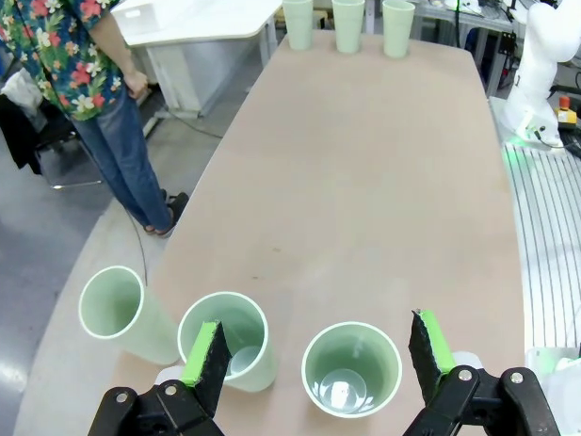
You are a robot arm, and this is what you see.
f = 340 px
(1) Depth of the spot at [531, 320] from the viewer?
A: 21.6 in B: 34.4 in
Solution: A
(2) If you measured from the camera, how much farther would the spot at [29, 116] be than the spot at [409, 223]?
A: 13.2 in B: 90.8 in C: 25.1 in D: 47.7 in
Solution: D
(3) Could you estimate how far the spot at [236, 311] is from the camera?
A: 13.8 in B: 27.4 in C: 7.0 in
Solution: A
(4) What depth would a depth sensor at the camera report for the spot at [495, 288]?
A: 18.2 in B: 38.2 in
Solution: A
